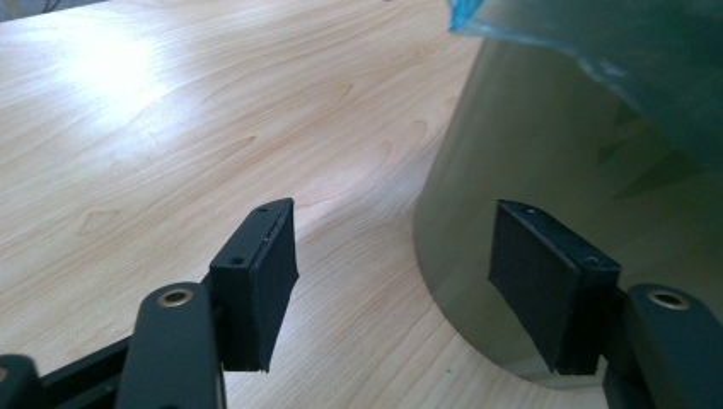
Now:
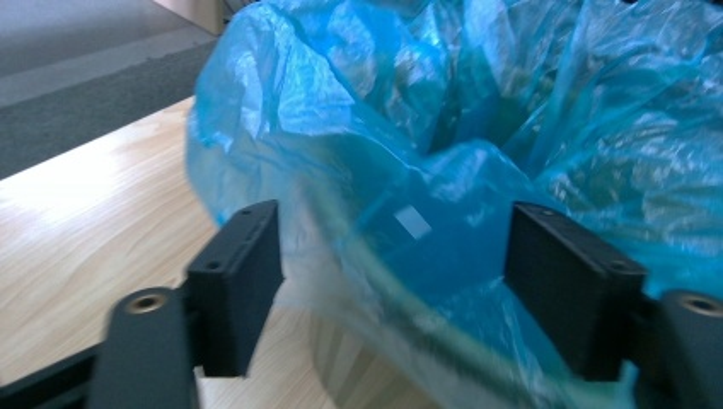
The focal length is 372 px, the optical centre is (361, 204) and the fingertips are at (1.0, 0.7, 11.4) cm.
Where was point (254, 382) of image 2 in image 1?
[342, 268]
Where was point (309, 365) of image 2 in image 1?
[412, 261]
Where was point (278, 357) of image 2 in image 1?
[373, 245]
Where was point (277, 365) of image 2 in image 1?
[371, 254]
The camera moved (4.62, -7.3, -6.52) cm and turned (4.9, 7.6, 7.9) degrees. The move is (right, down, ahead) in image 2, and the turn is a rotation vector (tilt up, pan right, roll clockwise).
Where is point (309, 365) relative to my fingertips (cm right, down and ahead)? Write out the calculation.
In image 1: (412, 261)
Lens distortion: small
Corrected for the turn = (412, 261) rotated by (-4.9, -7.6, -7.9) degrees = (372, 289)
Parallax in y = 289 - 365 = -76 px
Pixels from centre = 289 - 204 = 85 px
Depth = (focal length × move down - pixels from centre × move ahead) / parallax = (372 × (-7.3) - 85 × (-6.52)) / (-76) = (-2715.6 - (-554.2)) / (-76) = -2161.4 / (-76) = 28.4 cm
Right of the camera ≈ -4.1 cm
Down from the camera ≈ 12.4 cm
From the fingertips = (right, down, depth) - fingertips = (-4.1, 12.4, 28.4) - (1.0, 0.7, 11.4) = (-5.1, 11.7, 17.0) cm
Between the fingers? no
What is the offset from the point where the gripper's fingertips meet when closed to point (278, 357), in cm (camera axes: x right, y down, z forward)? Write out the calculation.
In image 1: (373, 245)
Lens distortion: small
Corrected for the turn = (373, 245) rotated by (-4.9, -7.6, -7.9) degrees = (331, 279)
Parallax in y = 279 - 357 = -78 px
Pixels from centre = 279 - 204 = 75 px
Depth = (focal length × move down - pixels from centre × move ahead) / parallax = (372 × (-7.3) - 75 × (-6.52)) / (-78) = (-2715.6 - (-489)) / (-78) = -2226.6 / (-78) = 28.5 cm
Right of the camera = (x - centre x) × depth / focal length = (278 - 361) × 28.5 / 372 = -6.4 cm
Down from the camera = (y - centre y) × depth / focal length = (357 - 204) × 28.5 / 372 = 11.7 cm
From the fingertips = (right, down, depth) - fingertips = (-6.4, 11.7, 28.5) - (1.0, 0.7, 11.4) = (-7.4, 11.0, 17.1) cm
Between the fingers? no
